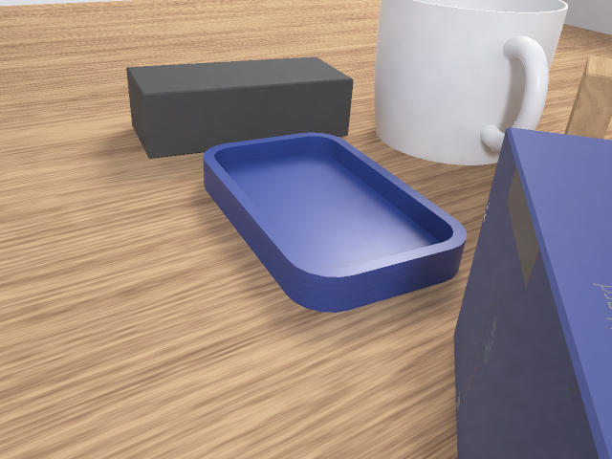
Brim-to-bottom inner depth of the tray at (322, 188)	1.0 centimetres
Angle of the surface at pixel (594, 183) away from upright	90 deg
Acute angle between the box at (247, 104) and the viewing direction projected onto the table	64 deg
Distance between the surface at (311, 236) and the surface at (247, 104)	10.7 centimetres
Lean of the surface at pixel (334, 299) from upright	0 deg
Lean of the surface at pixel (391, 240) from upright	90 deg
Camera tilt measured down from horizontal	31 deg
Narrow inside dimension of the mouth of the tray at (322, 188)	6.6 centimetres
